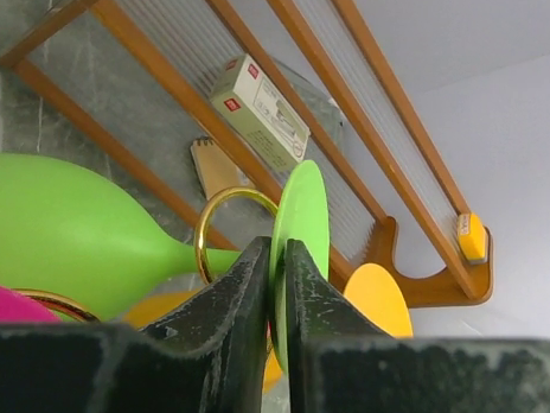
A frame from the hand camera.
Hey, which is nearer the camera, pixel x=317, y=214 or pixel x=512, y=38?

pixel x=317, y=214

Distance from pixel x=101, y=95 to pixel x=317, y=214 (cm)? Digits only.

42.2

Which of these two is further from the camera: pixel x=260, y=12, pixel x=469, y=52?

pixel x=469, y=52

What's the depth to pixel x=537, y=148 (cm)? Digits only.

76.9

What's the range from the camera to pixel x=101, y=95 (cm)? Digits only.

52.6

